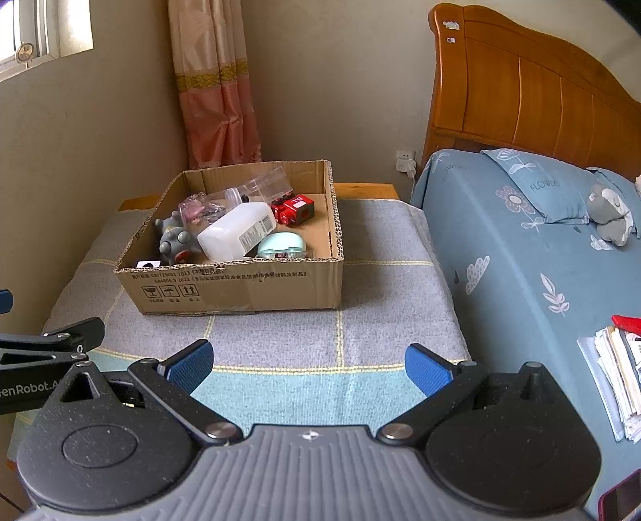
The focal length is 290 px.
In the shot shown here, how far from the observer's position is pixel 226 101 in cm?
79.0

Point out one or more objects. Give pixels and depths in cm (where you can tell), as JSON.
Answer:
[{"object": "cardboard box", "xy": [240, 289], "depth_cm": 30.7}, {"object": "grey checked table cloth", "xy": [381, 313], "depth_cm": 33.9}, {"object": "mint-green case", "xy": [281, 245], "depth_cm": 36.1}, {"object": "wooden headboard", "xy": [521, 88], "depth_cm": 78.7}, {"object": "plush toy", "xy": [611, 215]}, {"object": "red toy car", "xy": [295, 209], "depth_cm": 41.2}]

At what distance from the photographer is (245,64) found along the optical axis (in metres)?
0.788

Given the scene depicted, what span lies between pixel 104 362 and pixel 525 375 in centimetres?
38.8

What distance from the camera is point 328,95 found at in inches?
41.35

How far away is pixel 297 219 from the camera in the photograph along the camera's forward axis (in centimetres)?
42.3

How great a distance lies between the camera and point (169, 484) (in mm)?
38

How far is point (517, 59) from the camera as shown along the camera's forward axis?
0.725 meters

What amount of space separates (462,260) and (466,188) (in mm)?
217

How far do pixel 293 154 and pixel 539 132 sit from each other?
111.4cm

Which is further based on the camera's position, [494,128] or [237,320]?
[494,128]

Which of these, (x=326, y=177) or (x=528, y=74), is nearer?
(x=326, y=177)

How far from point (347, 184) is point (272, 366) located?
0.382 m

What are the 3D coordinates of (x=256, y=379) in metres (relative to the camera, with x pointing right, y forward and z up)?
(-0.053, 0.284, -0.104)

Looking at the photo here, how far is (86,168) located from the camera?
1.512ft

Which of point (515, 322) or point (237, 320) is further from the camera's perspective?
point (515, 322)

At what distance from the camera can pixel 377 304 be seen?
0.348 meters

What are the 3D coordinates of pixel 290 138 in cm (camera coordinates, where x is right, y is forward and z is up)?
(-8.4, 118.8, 58.6)
